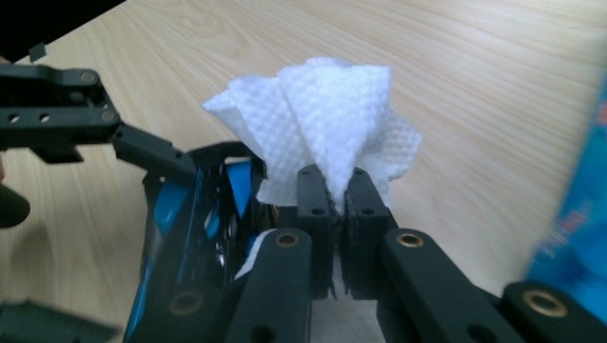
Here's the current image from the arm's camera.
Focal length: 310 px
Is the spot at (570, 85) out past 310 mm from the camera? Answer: No.
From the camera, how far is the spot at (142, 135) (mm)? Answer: It's 142 mm away.
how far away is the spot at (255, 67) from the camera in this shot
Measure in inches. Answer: The depth is 10.1 in.
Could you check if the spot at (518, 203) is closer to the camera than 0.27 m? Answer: Yes.
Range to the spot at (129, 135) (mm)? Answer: About 138 mm.
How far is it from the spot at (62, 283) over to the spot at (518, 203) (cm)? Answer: roughly 24.7 cm
